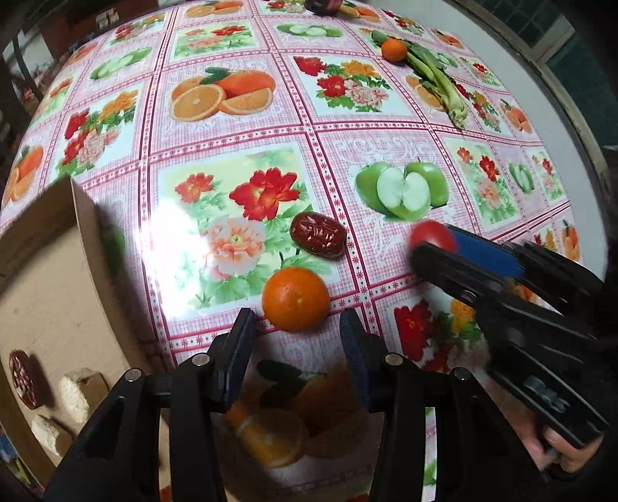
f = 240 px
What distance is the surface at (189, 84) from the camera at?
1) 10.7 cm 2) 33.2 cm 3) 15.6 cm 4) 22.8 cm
3
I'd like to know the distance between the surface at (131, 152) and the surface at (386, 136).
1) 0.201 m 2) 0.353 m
1
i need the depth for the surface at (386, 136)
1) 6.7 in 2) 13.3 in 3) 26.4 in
1
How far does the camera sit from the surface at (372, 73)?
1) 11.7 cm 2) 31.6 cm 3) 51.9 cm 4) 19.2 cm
4
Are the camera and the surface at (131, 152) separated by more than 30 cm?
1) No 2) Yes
1
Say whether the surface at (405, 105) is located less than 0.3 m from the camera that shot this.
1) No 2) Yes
2
